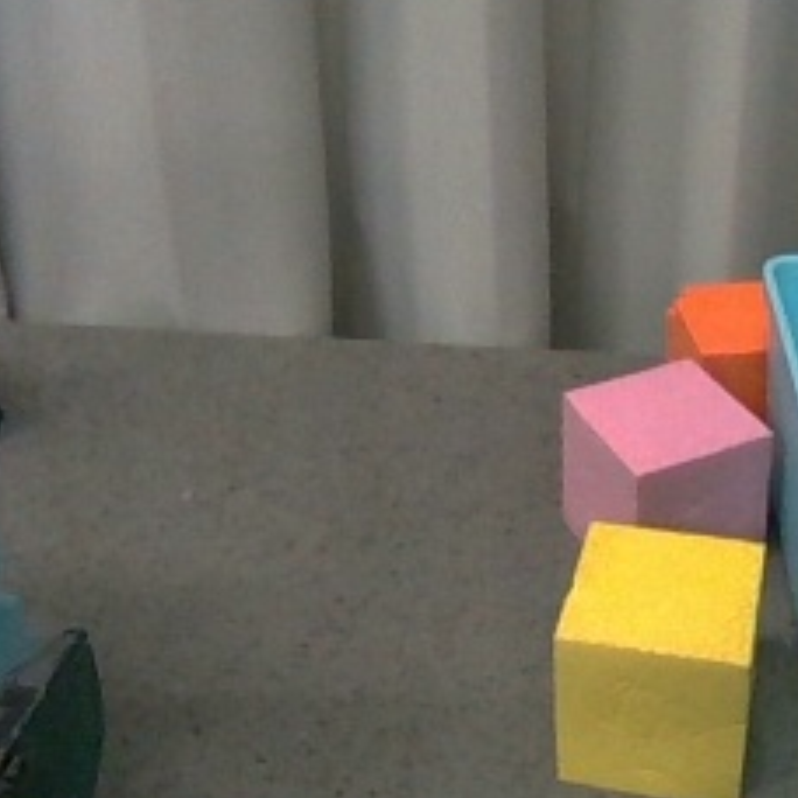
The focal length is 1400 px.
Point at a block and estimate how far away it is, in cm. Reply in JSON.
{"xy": [656, 621], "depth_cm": 42.7}
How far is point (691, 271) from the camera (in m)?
0.702
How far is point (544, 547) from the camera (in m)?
0.561
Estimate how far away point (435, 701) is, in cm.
48.7
